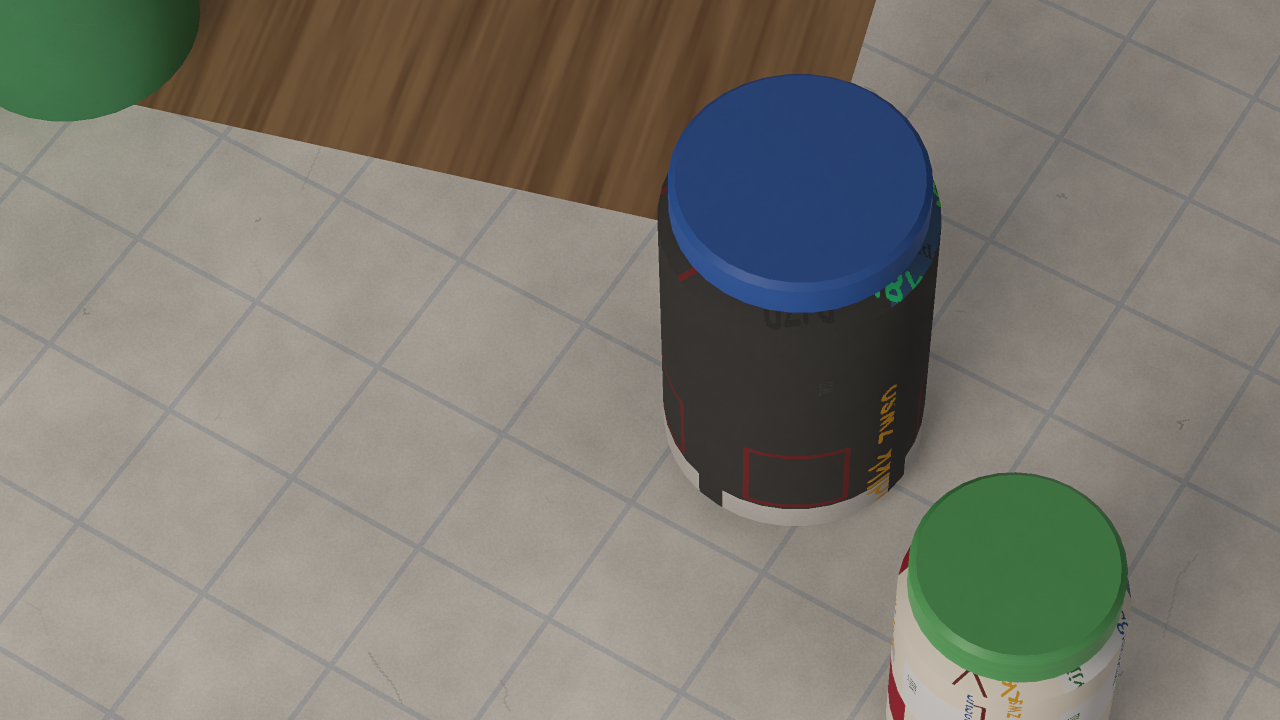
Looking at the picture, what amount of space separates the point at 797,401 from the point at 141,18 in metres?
0.287

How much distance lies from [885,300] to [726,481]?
0.359 feet

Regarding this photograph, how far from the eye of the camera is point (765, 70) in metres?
1.198

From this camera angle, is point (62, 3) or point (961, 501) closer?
point (961, 501)

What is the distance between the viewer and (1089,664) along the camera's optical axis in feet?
3.204

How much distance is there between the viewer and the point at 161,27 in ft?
3.867

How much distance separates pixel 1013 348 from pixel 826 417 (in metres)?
0.120

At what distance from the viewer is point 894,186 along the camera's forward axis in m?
1.000

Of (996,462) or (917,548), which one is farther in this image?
(996,462)

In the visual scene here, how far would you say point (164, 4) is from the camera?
117.3 cm

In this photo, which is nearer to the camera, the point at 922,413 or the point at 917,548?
the point at 917,548

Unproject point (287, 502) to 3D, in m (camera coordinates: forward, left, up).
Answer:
(1.111, 0.115, -0.046)

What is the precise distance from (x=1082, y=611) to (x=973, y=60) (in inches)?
11.47

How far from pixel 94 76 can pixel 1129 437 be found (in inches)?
14.68

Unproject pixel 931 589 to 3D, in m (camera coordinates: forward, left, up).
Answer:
(0.971, -0.083, -0.065)

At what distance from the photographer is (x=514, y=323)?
45.09 inches

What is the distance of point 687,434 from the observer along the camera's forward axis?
1.081 m

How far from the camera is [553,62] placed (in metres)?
1.202

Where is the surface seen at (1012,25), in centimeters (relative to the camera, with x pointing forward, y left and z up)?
(120.6, -13.1, 11.8)

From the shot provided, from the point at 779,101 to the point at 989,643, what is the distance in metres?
0.176

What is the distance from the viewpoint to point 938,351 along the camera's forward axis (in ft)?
3.726
